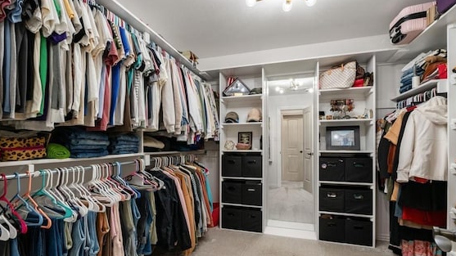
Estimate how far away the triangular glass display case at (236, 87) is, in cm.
309.4
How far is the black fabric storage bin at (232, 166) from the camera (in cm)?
300.8
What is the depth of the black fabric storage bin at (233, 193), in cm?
299.4
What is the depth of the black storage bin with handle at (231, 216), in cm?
300.2
